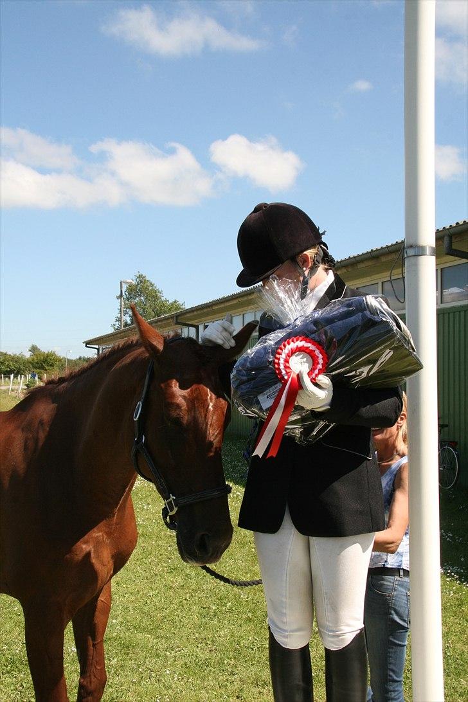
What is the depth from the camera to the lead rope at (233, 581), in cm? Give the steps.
Edges: (201, 568), (262, 583)
Real span across the line of sight ≈ 30.5 cm
Apparent span = √((262 − 201)² + (583 − 568)²) = 63 px
Focal length ≈ 550 px
Depth = focal length × real span / apparent span = 550 × 30.5 / 63 = 266.3 cm
